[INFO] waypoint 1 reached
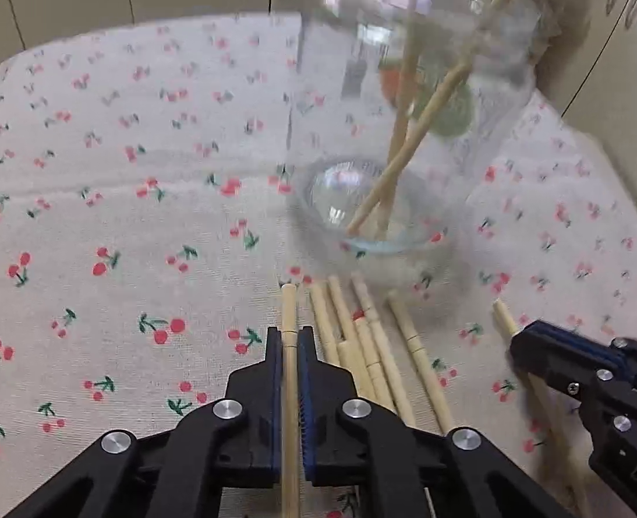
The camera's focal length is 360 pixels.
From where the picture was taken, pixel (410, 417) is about 13 centimetres away.
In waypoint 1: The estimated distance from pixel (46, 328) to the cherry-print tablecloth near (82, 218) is 6 centimetres.
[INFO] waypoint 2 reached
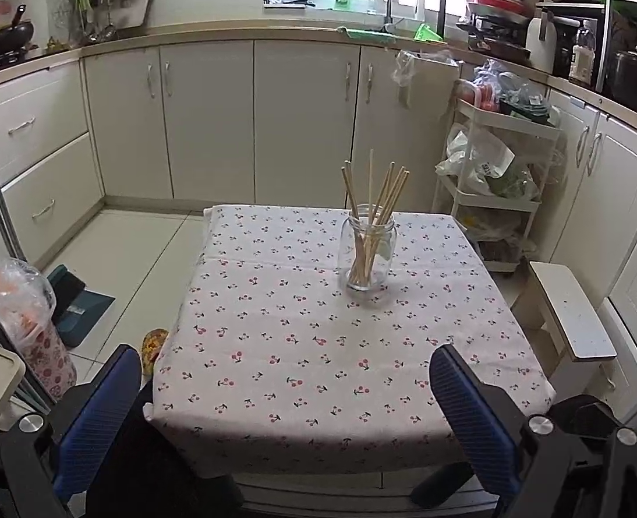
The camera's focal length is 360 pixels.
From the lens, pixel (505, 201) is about 109 centimetres away.
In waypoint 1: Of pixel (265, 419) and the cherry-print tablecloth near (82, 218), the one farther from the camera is the cherry-print tablecloth near (82, 218).
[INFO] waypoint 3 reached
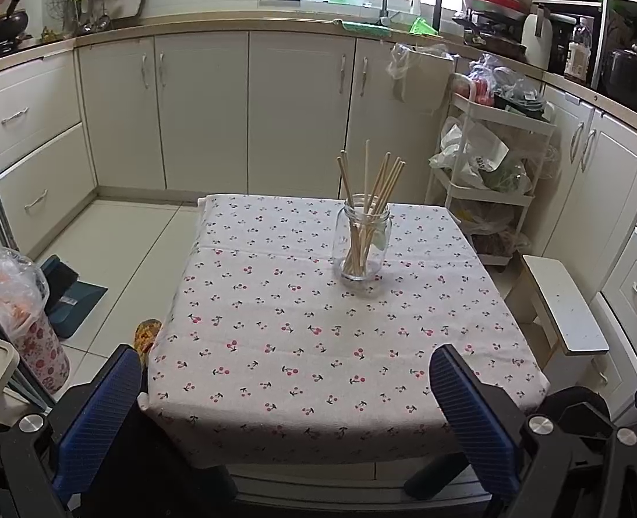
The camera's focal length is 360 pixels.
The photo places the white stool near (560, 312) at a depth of 78 centimetres.
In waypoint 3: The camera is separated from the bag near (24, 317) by 58 centimetres.
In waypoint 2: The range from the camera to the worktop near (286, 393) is 39 centimetres.
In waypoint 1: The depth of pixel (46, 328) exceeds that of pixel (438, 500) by 5 centimetres.
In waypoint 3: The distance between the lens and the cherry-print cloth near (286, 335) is 46 centimetres.
